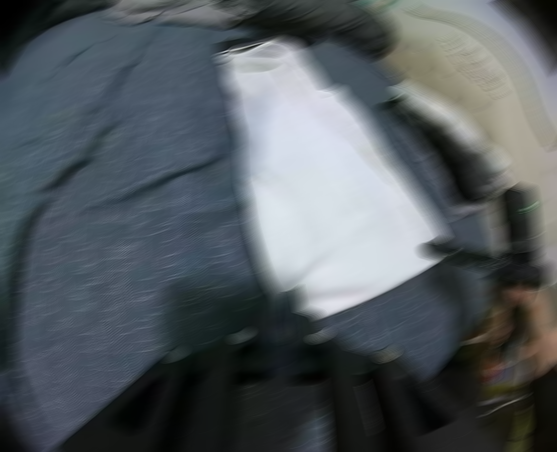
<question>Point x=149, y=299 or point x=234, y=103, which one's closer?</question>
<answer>point x=149, y=299</answer>
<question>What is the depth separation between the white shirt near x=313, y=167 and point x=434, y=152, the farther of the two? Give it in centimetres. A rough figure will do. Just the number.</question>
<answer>20</answer>
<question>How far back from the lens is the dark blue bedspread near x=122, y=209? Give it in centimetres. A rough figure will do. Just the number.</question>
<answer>13</answer>
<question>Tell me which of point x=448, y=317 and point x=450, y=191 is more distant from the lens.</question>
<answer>point x=450, y=191</answer>
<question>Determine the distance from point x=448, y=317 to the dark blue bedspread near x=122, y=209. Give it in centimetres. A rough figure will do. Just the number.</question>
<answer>40</answer>
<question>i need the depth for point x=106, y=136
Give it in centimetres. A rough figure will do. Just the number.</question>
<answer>14</answer>
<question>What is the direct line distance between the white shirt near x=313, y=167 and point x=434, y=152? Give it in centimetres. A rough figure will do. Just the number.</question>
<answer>41</answer>
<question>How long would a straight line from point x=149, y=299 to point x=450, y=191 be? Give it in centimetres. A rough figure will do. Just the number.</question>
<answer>55</answer>
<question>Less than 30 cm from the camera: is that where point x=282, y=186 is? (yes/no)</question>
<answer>yes</answer>
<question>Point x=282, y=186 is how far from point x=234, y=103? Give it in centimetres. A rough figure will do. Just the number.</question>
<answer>15</answer>
